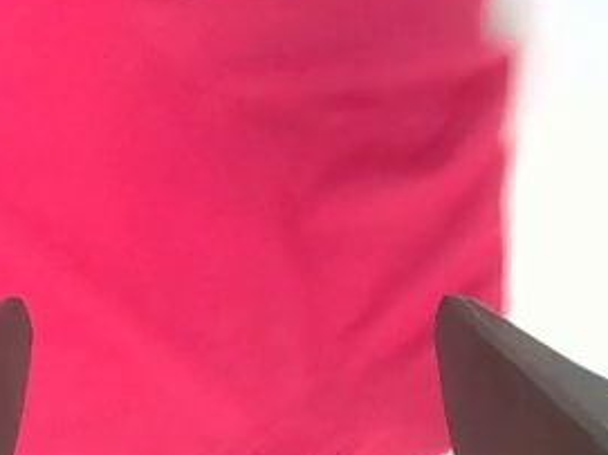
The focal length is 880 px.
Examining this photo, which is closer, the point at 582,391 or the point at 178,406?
the point at 582,391

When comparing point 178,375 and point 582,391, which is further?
point 178,375

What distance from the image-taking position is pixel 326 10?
318 millimetres

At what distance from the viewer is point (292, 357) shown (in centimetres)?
34.1

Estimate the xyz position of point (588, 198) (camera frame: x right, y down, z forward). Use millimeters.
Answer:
(103, -11, 328)

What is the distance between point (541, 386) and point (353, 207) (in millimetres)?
227

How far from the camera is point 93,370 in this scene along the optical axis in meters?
0.349

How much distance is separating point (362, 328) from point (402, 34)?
11.0 centimetres

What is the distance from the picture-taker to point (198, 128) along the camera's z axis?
33.0 cm

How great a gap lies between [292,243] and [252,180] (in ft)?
0.093

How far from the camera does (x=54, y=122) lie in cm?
33.3

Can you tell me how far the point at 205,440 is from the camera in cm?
35.0

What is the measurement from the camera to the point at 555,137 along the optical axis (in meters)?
0.325

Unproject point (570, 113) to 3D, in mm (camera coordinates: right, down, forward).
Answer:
(95, -41, 324)

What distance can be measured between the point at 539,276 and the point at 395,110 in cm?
8.3

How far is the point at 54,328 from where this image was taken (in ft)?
1.139

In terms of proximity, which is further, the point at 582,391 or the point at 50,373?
the point at 50,373

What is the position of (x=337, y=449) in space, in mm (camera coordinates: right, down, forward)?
(13, 87, 344)

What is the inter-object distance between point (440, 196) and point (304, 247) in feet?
0.178

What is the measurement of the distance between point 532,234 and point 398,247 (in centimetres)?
5.0

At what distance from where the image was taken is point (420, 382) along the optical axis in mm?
336
